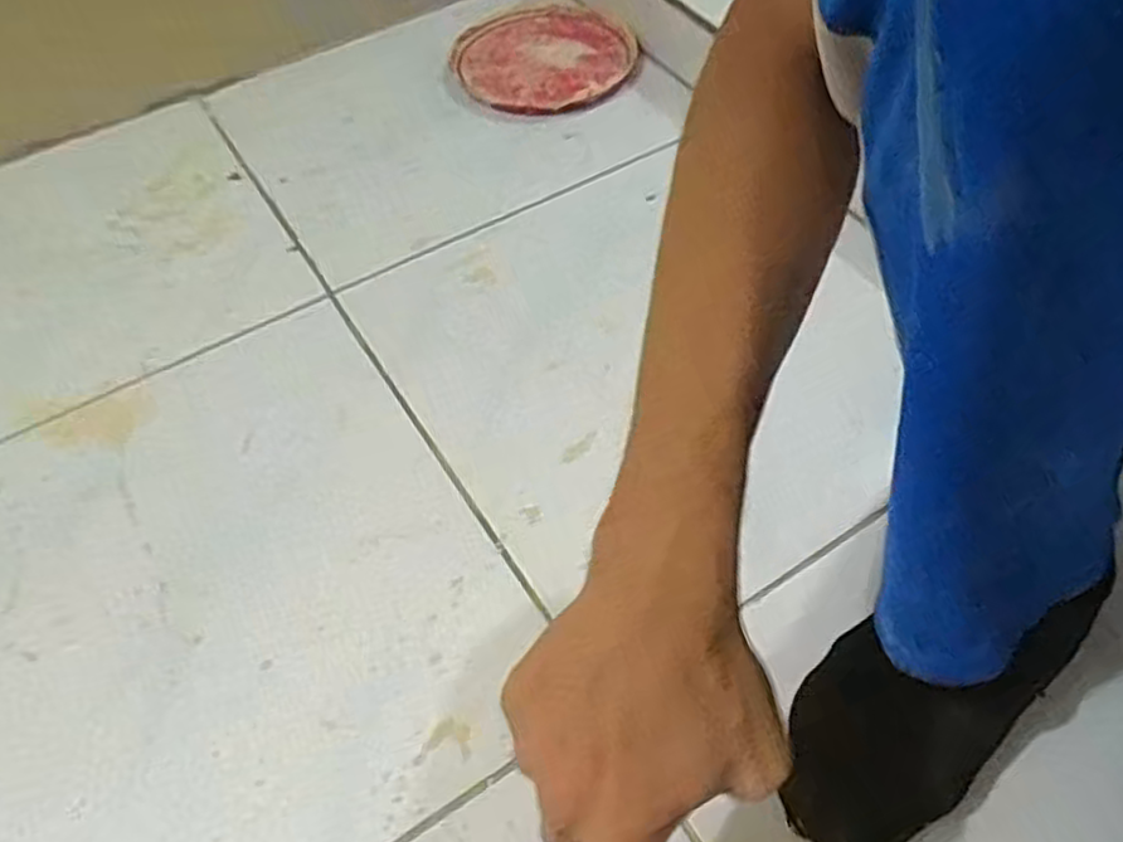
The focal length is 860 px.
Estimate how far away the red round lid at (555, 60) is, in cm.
84.7
